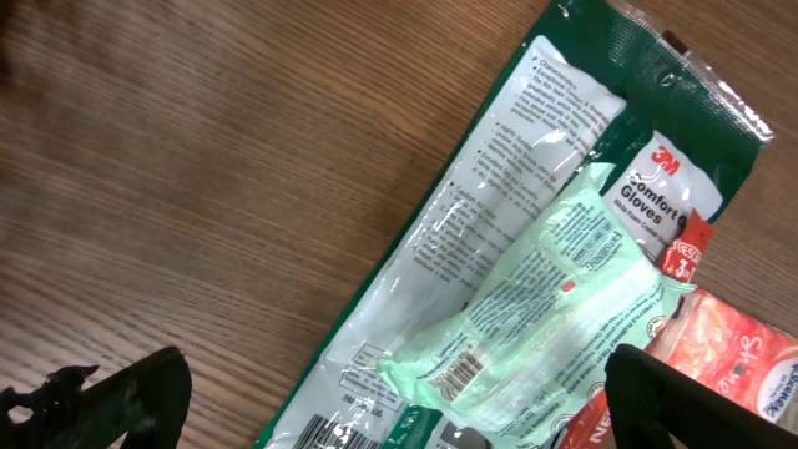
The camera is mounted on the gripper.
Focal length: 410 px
Quick one: is the pale green packet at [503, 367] leftward of the tool tip? Yes or no?
Answer:
no
Estimate how much forward motion is left before the fingertips draw level with the pale green packet. (in centimeters) Digits only.
Answer:
5.1
